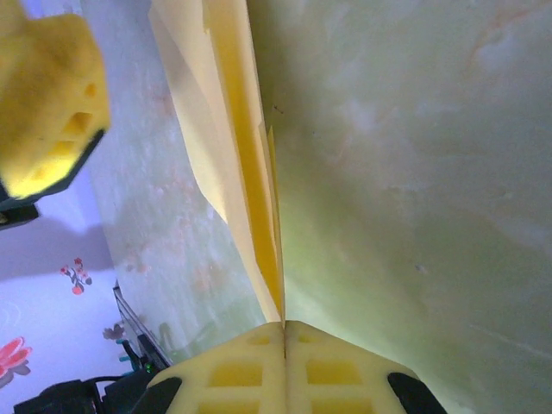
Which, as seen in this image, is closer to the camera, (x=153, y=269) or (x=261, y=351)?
(x=261, y=351)

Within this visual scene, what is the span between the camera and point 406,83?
0.237 feet

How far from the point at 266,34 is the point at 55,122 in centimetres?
7.2

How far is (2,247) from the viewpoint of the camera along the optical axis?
56.5cm

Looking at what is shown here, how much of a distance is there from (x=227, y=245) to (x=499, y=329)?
12.3 centimetres

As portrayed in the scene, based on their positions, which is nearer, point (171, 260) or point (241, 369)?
point (241, 369)

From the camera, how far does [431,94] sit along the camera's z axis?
69mm

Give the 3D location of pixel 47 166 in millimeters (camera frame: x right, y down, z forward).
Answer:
(-80, -15, 116)

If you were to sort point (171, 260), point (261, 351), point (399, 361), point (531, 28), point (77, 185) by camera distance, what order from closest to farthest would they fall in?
point (531, 28) < point (261, 351) < point (399, 361) < point (171, 260) < point (77, 185)

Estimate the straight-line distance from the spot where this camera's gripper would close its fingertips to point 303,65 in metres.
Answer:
0.077

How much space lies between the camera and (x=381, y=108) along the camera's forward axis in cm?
7.9

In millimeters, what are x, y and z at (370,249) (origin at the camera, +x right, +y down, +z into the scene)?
(25, 12, 93)

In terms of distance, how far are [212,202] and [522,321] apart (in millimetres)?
133

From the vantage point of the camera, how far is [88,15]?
0.286m

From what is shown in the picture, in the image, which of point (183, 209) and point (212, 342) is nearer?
point (183, 209)

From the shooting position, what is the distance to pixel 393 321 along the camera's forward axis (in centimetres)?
9.2

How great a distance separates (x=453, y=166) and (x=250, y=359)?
0.192 feet

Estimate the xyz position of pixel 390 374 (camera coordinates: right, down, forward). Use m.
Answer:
(0.021, 0.032, 0.063)

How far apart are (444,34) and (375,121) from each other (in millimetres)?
23

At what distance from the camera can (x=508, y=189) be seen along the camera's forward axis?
6.1cm

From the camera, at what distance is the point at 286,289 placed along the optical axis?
134mm

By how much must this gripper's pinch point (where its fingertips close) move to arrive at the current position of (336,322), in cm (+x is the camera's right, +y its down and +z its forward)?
(1.8, 0.2, 2.0)

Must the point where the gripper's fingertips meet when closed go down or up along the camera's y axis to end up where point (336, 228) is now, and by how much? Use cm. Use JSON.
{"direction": "up", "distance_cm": 3.0}

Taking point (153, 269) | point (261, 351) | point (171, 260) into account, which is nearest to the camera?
point (261, 351)

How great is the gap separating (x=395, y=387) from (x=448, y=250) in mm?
32

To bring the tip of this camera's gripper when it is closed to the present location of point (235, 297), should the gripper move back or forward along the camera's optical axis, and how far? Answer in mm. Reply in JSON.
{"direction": "forward", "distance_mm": 86}

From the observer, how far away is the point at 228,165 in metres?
0.141
